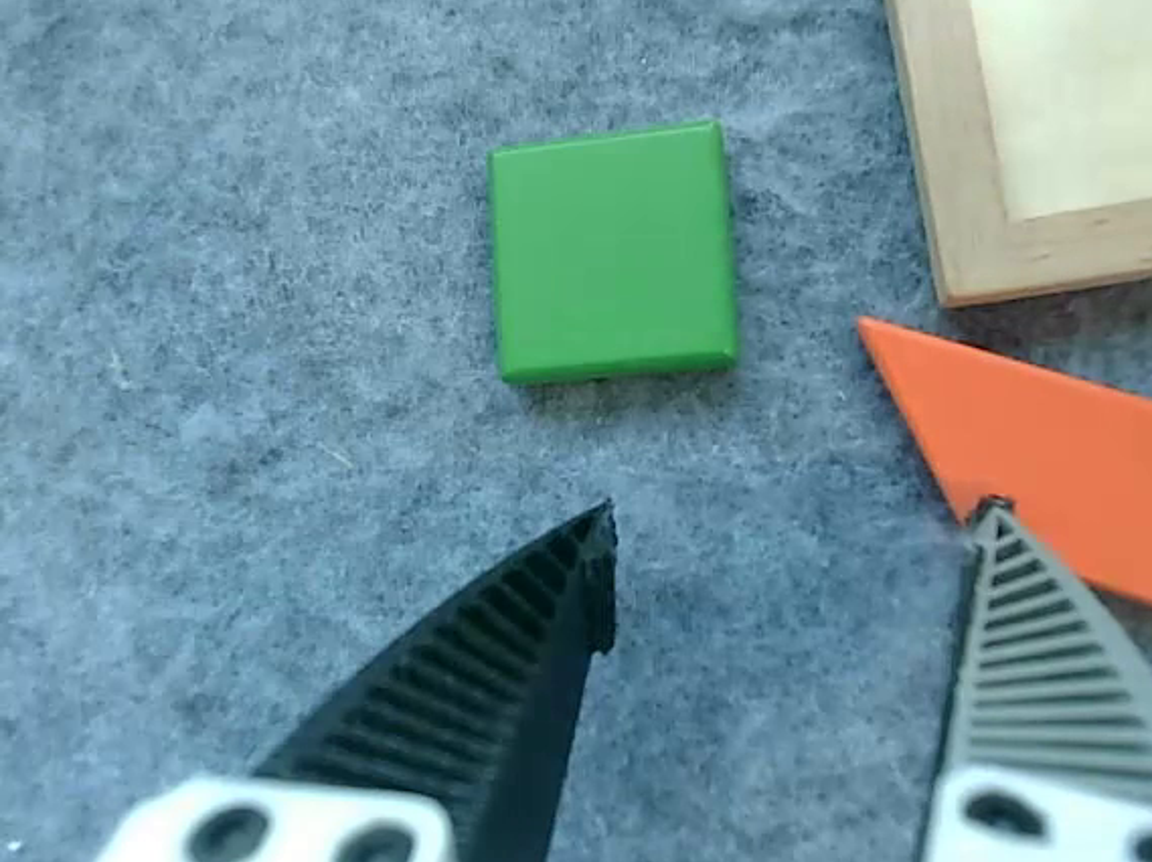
Exceeds 10 millimeters in width: the green square?
(1) No
(2) Yes
Answer: (2)
How far is the green square from where the picture was taken?
(1) 247 millimeters
(2) 129 millimeters
Answer: (2)
